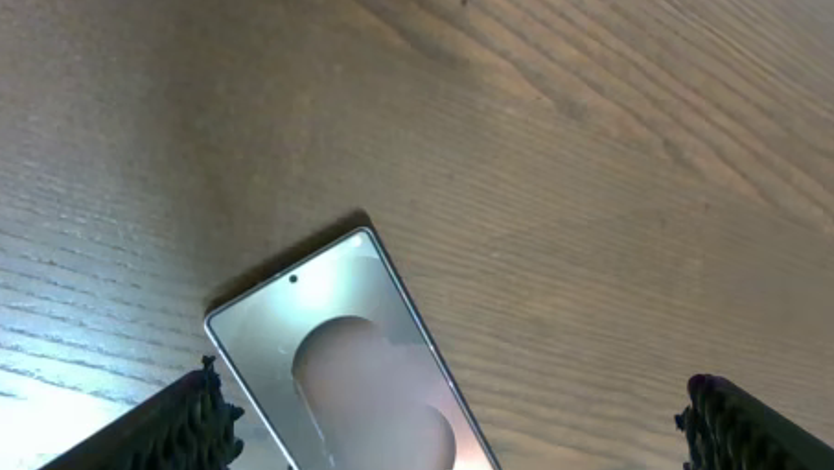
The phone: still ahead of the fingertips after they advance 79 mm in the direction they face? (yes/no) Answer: Yes.
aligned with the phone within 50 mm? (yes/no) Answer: No.
